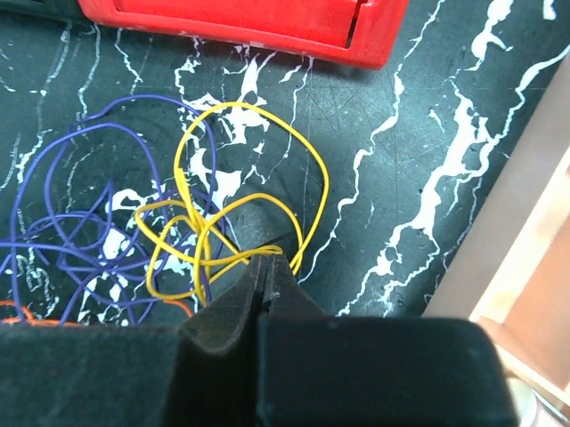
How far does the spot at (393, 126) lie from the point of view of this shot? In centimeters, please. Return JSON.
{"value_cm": 17.7}
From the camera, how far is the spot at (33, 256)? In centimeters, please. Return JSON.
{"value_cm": 21.1}
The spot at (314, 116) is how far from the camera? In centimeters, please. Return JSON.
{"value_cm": 18.1}
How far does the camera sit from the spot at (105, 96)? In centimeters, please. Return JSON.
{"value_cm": 19.1}
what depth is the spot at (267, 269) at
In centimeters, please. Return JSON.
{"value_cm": 13.4}
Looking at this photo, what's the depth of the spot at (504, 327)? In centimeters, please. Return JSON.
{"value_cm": 17.0}
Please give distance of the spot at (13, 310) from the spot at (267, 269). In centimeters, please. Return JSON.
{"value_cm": 17.5}
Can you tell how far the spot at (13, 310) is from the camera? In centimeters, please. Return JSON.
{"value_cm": 21.9}
